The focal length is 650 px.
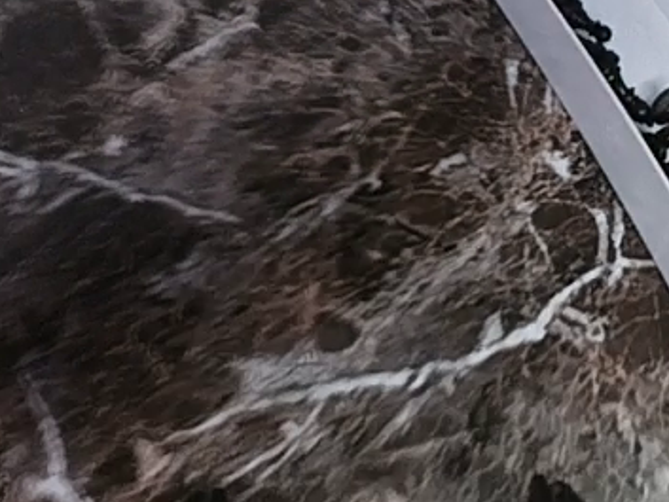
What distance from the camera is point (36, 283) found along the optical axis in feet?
0.801

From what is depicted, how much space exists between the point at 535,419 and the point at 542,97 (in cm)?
13.3

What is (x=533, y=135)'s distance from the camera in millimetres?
258

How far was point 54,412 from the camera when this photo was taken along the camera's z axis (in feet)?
0.766

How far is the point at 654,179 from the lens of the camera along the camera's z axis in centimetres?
22.0

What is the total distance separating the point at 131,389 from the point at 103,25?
158 mm

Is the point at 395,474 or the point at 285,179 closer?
the point at 395,474

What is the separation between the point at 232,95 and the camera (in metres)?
0.261

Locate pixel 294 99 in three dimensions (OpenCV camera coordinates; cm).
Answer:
(-1.7, -6.2, 26.1)

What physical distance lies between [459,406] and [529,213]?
0.081 meters

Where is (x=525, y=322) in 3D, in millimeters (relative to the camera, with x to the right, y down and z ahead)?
(73, 29, 242)

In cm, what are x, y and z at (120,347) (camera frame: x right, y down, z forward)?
(-8.2, 3.8, 24.0)

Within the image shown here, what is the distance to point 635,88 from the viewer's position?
0.261m

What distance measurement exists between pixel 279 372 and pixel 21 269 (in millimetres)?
113

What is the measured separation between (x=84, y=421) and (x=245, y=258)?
90 millimetres

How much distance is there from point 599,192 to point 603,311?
0.163ft

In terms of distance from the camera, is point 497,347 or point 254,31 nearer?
point 497,347

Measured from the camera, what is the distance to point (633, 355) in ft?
0.785

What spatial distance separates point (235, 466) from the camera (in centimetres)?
23.1

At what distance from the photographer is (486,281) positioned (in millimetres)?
246
